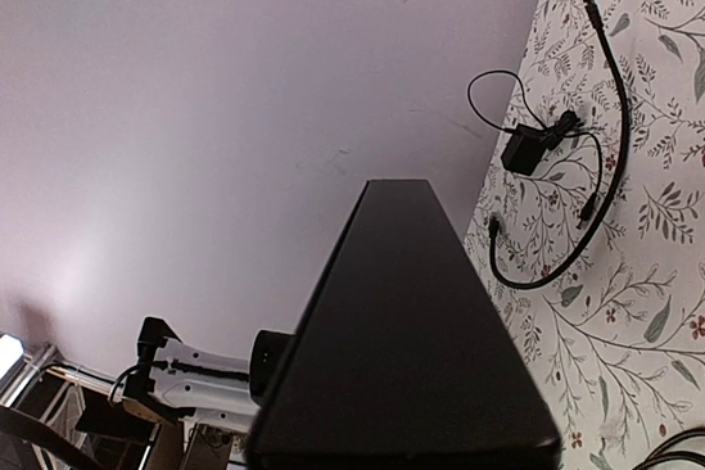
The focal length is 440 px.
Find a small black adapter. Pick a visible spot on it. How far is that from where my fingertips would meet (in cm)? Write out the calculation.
Where the fingertips would meet: at (403, 404), depth ~ 9.3 cm
Small black adapter: at (528, 144), depth ~ 45.7 cm
Forward = object depth - fingertip depth = 45.7 - 9.3 = 36.4 cm
Right of the fingertips ~ 13.9 cm
Down from the fingertips ~ -9.1 cm
Straight-line distance = sqrt(forward**2 + right**2 + down**2) = sqrt(36.4**2 + 13.9**2 + (-9.1)**2) = 40.0 cm
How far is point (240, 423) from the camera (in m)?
0.423
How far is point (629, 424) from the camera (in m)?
0.237
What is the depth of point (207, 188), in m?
0.635
